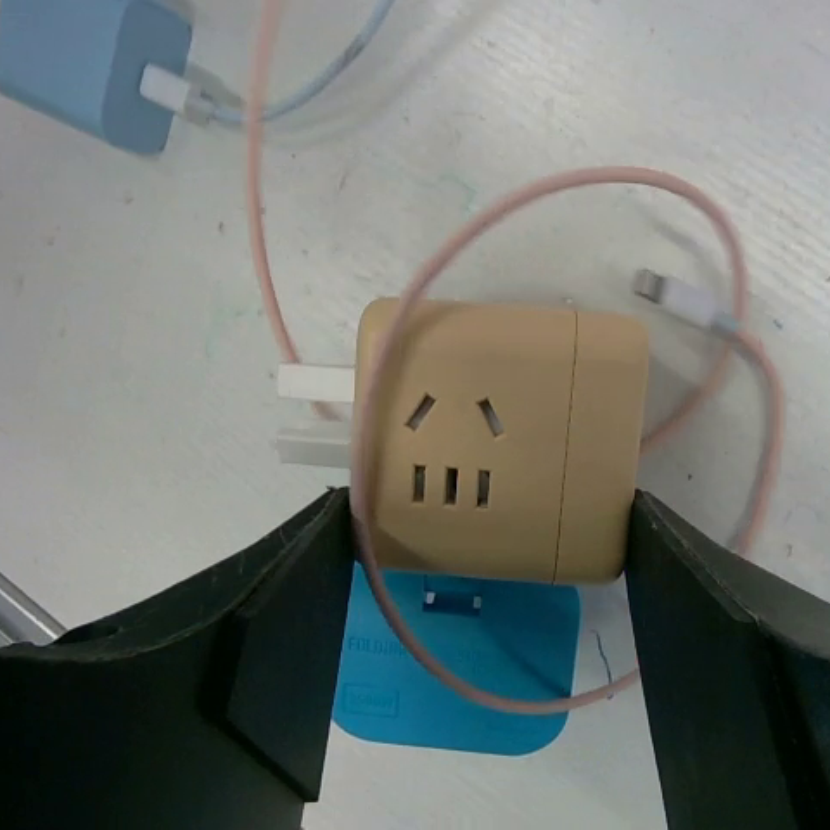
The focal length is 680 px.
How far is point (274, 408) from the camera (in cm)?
22.5
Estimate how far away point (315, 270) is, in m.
0.21
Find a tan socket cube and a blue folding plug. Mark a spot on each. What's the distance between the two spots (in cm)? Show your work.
Tan socket cube: at (510, 407), depth: about 12.6 cm
Blue folding plug: at (70, 59), depth: about 18.9 cm
Gap across the image: about 15.8 cm
Depth gap = 18.9 - 12.6 = 6.3 cm
Total distance = sqrt(gap across the image^2 + depth gap^2) = sqrt(15.8^2 + 6.3^2) = 17.0 cm
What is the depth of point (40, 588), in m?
0.27
